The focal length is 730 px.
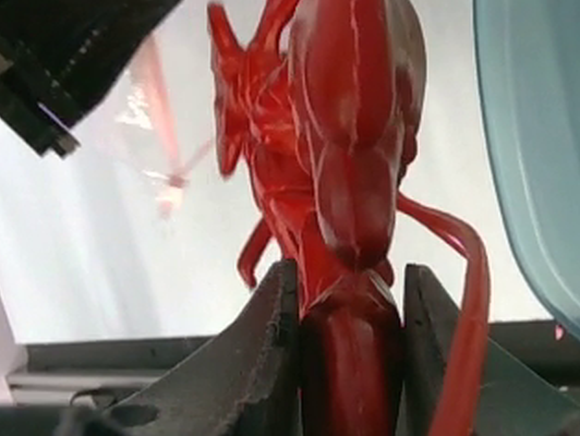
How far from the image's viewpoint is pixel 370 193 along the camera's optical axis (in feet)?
0.41

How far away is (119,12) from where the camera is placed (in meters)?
0.34

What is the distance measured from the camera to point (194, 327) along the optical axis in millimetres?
680

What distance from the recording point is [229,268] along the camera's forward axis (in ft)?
2.05

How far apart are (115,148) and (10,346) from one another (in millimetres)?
428

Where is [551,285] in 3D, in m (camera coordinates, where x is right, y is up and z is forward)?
(0.125, -0.032, 0.341)

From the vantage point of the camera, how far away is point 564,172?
402 millimetres

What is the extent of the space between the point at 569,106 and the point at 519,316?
0.14 meters

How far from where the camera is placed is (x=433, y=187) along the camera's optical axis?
466 millimetres

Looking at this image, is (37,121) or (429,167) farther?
(429,167)

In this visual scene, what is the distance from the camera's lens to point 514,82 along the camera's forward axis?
0.34 metres

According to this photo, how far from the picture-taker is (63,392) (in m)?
0.88

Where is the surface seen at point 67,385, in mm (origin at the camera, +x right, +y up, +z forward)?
(-258, -193, 878)

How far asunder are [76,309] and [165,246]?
0.20 meters

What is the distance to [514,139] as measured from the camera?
0.34 metres

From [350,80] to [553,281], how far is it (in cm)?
25.3

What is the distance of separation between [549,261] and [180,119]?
0.36 m

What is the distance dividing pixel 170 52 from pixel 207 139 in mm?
78

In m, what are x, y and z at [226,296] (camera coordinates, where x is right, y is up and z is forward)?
(-0.055, -0.066, 0.636)
